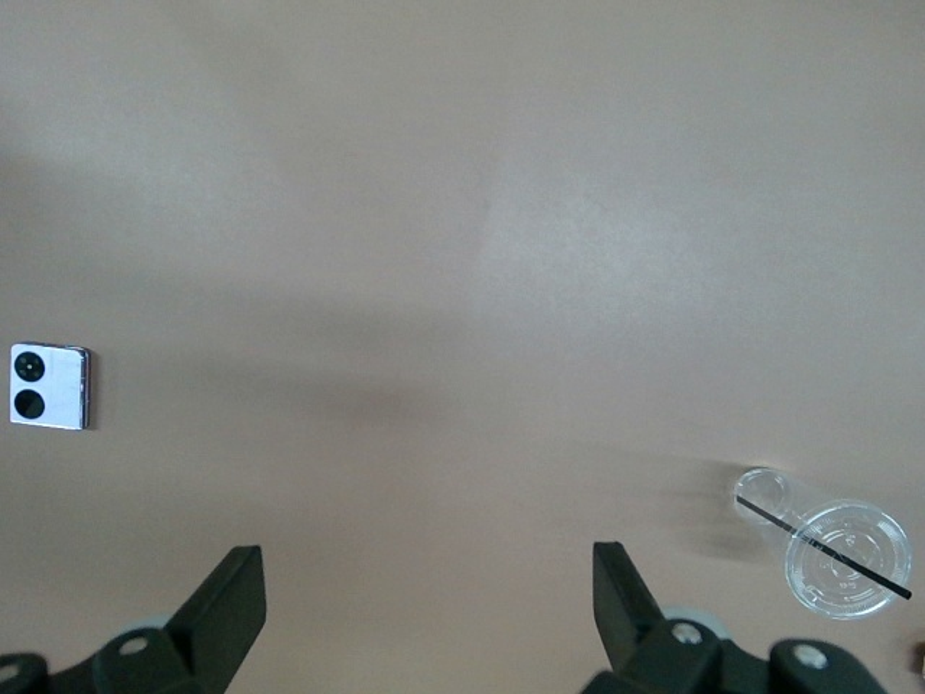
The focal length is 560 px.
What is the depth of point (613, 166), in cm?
54.7
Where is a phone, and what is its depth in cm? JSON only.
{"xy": [51, 385], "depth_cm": 57.4}
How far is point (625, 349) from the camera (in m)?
0.568
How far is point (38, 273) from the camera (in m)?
0.576
